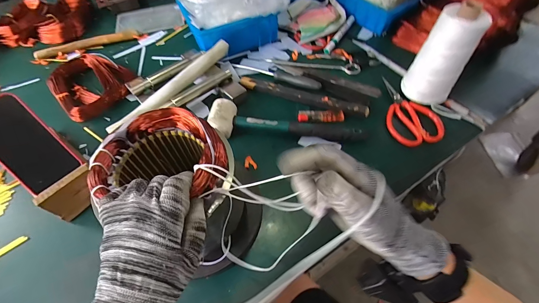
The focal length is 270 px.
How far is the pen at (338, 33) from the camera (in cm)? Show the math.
Edges: (353, 16), (324, 53)
Actual size across the view: about 11.4 cm
Size in the image = sqrt((353 - 324)^2 + (53 - 16)^2) = 47 px
Depth = focal length * actual size / size in the image = 270 * 11.4 / 47 = 65.5 cm
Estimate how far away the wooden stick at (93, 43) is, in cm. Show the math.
Edges: (33, 56), (139, 32)
Actual size across the view: about 27.5 cm
Size in the image = sqrt((139 - 33)^2 + (56 - 32)^2) = 109 px
Depth = focal length * actual size / size in the image = 270 * 27.5 / 109 = 68.1 cm
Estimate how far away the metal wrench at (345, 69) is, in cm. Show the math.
Edges: (267, 61), (360, 66)
Actual size across the view: about 21.0 cm
Size in the image = sqrt((360 - 267)^2 + (66 - 61)^2) = 93 px
Depth = focal length * actual size / size in the image = 270 * 21.0 / 93 = 61.0 cm
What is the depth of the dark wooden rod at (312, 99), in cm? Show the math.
Edges: (239, 81), (369, 113)
Actual size across the view: about 26.7 cm
Size in the image = sqrt((369 - 239)^2 + (113 - 81)^2) = 134 px
Depth = focal length * actual size / size in the image = 270 * 26.7 / 134 = 53.8 cm
